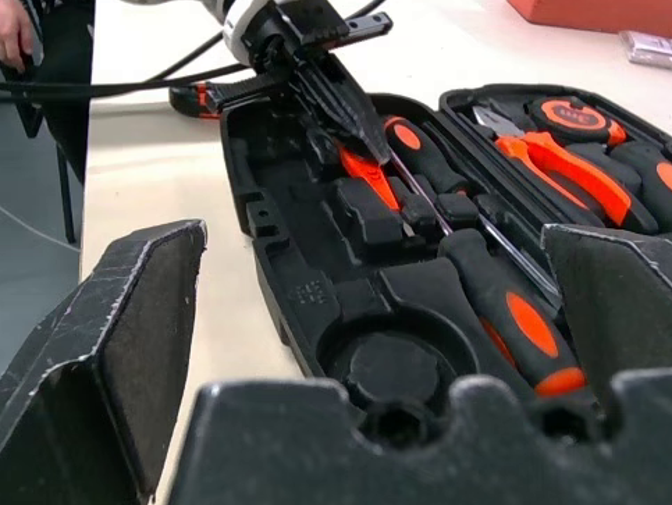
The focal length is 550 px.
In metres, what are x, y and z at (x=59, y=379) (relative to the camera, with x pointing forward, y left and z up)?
(0.057, 0.029, -0.013)

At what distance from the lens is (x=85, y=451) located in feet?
0.204

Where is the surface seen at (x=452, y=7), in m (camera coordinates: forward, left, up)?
(0.686, -0.150, 0.314)

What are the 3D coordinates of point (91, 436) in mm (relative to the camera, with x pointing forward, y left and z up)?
(63, 27, -21)

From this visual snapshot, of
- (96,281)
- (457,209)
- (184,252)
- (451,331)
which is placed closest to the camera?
(96,281)

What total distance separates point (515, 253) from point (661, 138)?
0.597ft

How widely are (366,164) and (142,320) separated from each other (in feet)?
0.788

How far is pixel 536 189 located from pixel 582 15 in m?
0.490

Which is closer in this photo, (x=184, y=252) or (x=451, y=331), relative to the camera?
(x=184, y=252)

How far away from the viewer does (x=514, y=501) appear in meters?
0.041

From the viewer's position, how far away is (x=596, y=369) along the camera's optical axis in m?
0.088

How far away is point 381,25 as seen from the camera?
12.61 inches

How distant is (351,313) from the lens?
218 millimetres

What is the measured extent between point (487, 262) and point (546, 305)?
0.100ft

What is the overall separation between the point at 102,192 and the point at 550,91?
32.1 cm

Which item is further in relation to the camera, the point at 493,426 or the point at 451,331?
the point at 451,331

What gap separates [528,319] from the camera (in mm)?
212

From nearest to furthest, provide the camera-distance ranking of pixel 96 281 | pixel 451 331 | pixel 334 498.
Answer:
pixel 334 498 < pixel 96 281 < pixel 451 331

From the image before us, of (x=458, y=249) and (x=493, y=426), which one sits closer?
(x=493, y=426)

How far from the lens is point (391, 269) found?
0.232 metres

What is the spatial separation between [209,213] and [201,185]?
1.06 inches

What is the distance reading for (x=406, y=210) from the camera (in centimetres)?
26.9

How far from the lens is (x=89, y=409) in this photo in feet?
0.202
